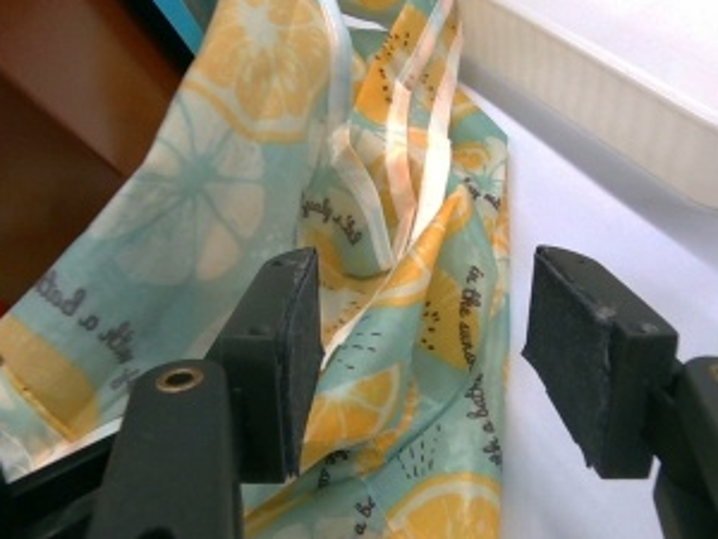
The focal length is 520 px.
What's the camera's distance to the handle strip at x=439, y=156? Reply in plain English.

Approximately 169mm.

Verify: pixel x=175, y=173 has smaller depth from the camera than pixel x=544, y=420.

yes

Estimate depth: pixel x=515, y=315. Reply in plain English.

Somewhere near 162mm.

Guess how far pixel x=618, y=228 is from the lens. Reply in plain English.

Somewhere near 169mm.

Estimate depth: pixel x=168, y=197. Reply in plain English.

Somewhere near 99mm.

